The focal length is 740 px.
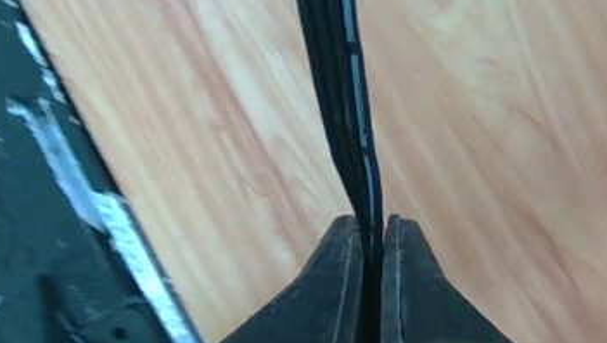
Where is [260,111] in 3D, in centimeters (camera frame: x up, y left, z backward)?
(2.7, 1.9, -34.0)

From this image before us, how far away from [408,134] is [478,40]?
0.169ft

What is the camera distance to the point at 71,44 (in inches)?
13.74

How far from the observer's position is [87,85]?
35.1 centimetres

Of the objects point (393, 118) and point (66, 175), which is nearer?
point (393, 118)

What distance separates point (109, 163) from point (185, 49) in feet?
0.211

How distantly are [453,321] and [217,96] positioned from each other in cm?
26.3

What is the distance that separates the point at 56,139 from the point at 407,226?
0.848 feet

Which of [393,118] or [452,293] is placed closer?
[452,293]

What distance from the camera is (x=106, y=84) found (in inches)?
13.75

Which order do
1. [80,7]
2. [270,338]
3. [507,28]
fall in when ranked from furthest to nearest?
[80,7], [507,28], [270,338]

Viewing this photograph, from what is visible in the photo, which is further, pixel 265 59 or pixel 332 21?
pixel 265 59

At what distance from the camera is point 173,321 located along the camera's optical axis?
0.359 m

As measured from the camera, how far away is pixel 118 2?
34.3 cm

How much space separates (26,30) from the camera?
35.0 cm

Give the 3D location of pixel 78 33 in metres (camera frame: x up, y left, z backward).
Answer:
(0.063, 0.102, -0.348)

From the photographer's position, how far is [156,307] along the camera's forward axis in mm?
359

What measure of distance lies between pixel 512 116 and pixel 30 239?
0.230m

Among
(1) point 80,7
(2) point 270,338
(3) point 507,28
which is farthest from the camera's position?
(1) point 80,7

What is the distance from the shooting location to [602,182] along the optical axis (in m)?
0.322

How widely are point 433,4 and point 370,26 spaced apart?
1.15 inches

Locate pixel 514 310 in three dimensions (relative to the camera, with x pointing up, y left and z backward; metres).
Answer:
(-0.064, -0.097, -0.335)

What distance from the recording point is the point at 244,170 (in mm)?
345
